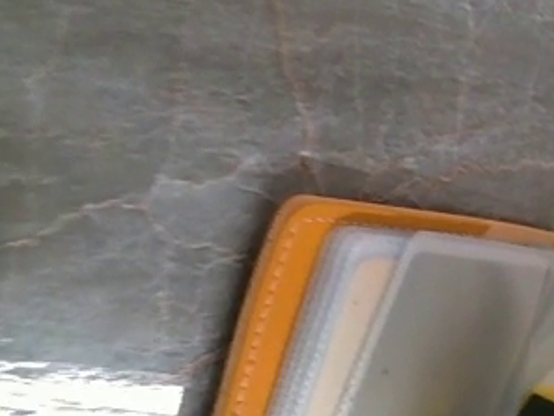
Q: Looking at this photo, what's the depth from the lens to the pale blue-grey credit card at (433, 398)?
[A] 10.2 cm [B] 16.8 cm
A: [B]
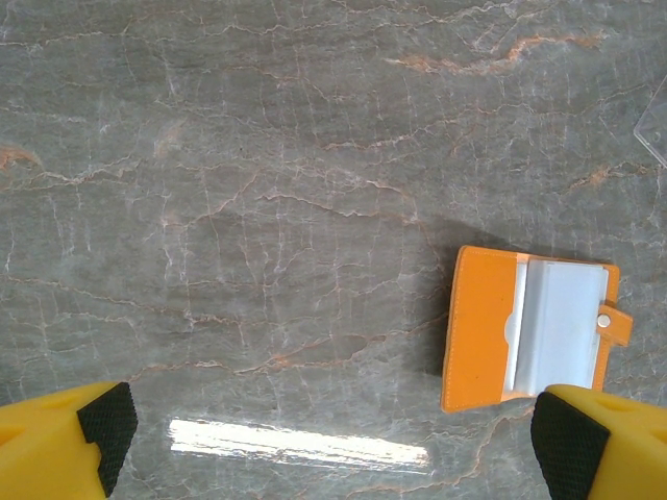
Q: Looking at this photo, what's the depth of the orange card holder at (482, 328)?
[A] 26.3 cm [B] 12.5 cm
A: [A]
